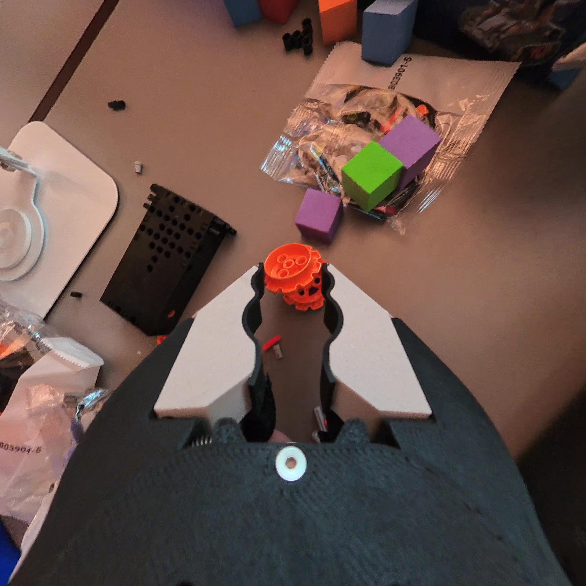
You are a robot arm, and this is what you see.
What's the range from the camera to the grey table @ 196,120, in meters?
0.219 m.
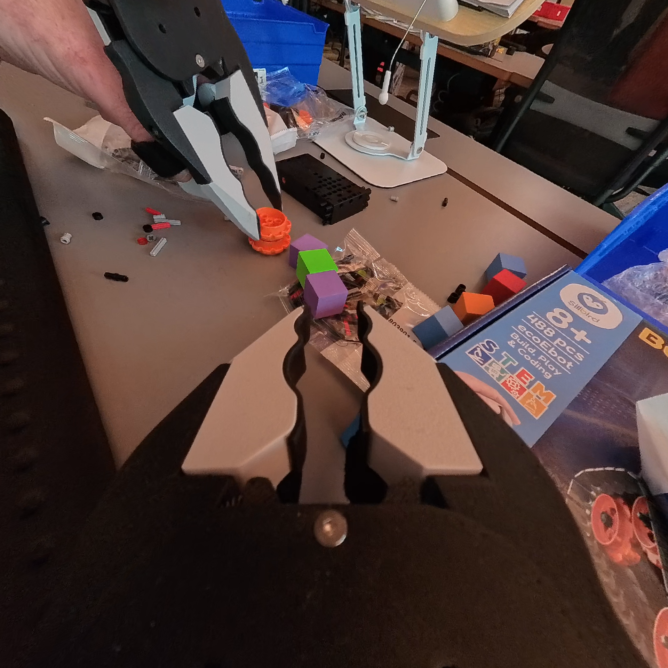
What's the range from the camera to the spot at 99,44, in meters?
0.156 m.
